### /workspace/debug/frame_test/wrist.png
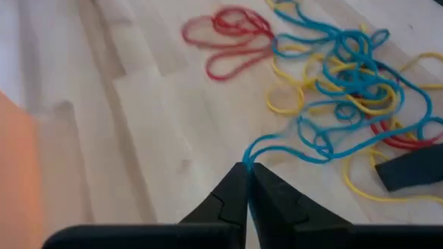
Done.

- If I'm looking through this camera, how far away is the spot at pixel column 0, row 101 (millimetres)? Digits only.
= 191
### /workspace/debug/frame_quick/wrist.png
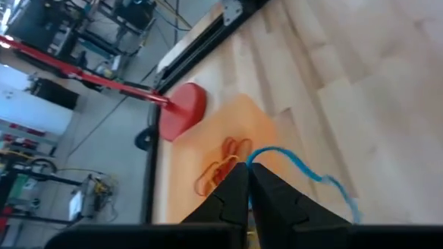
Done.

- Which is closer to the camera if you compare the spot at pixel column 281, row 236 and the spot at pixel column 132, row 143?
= spot at pixel column 281, row 236
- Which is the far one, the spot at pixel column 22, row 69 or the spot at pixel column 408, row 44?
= spot at pixel column 22, row 69
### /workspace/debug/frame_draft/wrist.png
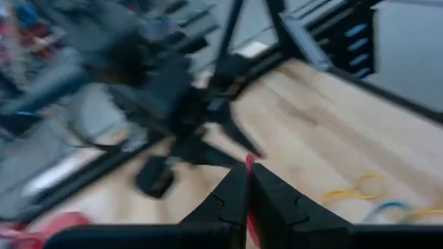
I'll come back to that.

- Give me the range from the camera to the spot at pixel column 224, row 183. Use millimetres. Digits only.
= 82
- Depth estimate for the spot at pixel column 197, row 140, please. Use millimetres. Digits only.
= 260
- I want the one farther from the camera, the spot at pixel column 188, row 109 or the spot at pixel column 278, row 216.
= spot at pixel column 188, row 109
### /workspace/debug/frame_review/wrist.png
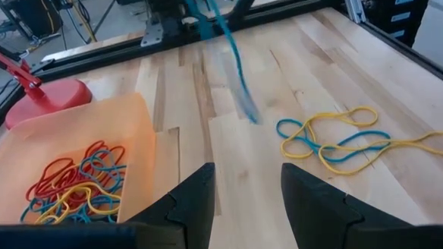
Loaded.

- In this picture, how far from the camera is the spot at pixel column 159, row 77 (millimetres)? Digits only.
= 486
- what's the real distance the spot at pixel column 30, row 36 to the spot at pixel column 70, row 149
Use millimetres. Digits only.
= 4211
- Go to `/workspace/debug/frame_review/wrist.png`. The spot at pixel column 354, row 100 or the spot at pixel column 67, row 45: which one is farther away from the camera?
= spot at pixel column 67, row 45
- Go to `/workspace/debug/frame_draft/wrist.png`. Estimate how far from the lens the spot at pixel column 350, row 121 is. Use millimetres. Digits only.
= 375
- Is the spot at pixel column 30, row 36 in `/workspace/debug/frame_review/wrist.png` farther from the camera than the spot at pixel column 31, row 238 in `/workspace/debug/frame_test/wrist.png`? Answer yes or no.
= yes
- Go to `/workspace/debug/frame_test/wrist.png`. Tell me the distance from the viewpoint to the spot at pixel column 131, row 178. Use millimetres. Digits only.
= 188
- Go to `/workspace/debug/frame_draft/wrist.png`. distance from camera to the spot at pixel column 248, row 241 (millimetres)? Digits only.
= 308
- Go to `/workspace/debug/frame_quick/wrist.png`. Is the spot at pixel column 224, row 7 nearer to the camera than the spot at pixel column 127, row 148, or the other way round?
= spot at pixel column 224, row 7
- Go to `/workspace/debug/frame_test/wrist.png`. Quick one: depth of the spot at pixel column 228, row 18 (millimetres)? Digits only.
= 257
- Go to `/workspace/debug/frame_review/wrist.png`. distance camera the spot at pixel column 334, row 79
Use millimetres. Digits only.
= 368
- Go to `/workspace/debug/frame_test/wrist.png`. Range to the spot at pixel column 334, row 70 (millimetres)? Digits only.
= 198
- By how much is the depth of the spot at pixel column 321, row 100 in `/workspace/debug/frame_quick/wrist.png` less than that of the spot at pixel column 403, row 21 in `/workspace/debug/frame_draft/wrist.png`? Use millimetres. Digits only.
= 1527
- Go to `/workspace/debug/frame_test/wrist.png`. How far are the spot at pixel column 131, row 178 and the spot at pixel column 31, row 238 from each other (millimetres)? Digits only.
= 72
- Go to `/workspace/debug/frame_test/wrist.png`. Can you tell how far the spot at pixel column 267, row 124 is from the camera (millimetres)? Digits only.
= 196
